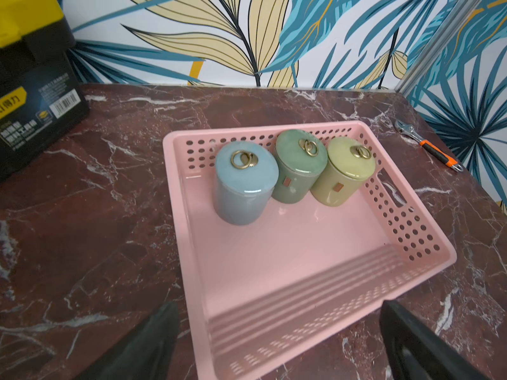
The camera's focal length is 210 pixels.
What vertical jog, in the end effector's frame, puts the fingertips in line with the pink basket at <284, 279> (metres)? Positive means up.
-0.148
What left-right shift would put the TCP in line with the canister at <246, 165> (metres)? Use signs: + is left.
+0.038
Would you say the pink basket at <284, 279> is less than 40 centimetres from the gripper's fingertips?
yes
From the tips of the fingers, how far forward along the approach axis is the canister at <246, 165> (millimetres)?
173
